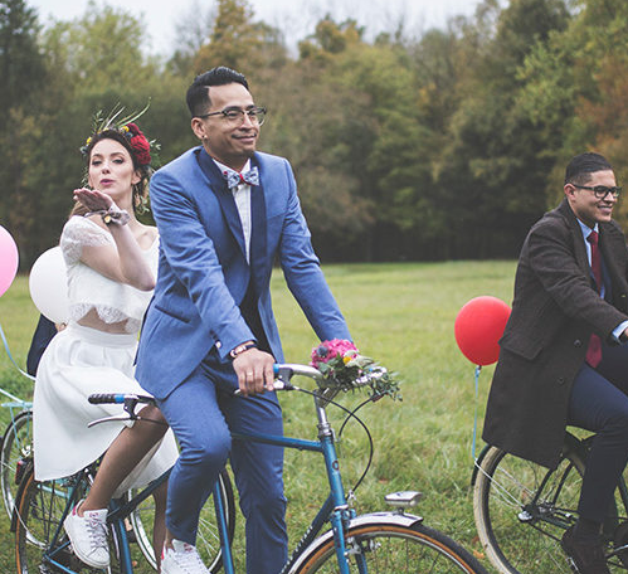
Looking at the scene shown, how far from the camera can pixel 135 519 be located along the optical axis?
177 inches

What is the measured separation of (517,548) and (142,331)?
2.65 meters

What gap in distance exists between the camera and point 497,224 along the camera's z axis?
49.2 m

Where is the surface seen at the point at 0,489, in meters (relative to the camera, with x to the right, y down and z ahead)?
(-2.25, 1.45, 6.31)

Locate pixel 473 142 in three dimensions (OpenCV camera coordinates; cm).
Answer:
(850, -765, 4744)

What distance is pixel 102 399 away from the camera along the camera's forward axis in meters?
3.14

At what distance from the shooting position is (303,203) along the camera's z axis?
45.5 m

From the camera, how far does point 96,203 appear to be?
354 cm

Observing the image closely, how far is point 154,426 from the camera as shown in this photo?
133 inches

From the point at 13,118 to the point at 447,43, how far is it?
85.3 feet

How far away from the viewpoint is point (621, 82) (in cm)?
3741

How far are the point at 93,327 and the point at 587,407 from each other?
2.28m

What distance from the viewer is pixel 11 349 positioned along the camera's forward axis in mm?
14383

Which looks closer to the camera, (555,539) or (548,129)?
(555,539)

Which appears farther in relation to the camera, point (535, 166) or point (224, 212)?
point (535, 166)

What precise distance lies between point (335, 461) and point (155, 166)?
2.61 m

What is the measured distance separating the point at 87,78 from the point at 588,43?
29378mm

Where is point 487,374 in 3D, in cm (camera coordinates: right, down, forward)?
(201, 101, 1021)

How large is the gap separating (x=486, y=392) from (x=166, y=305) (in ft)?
20.8

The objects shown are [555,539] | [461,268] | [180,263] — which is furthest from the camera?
[461,268]

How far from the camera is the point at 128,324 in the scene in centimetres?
415

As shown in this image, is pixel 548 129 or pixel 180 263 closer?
pixel 180 263

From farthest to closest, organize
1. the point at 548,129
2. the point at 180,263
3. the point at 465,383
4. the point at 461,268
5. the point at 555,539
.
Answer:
the point at 548,129 → the point at 461,268 → the point at 465,383 → the point at 555,539 → the point at 180,263
